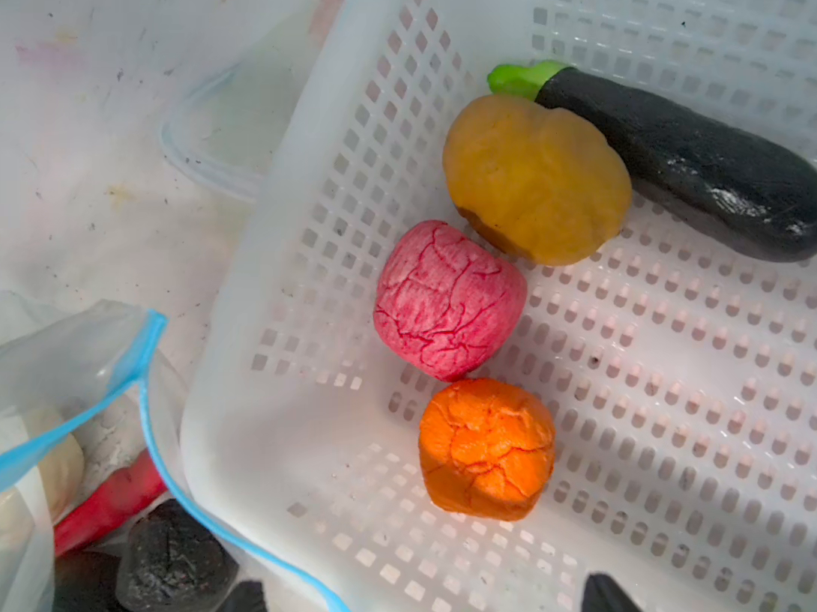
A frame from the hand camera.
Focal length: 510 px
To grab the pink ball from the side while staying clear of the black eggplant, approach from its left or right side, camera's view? left
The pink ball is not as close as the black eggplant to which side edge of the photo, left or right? right
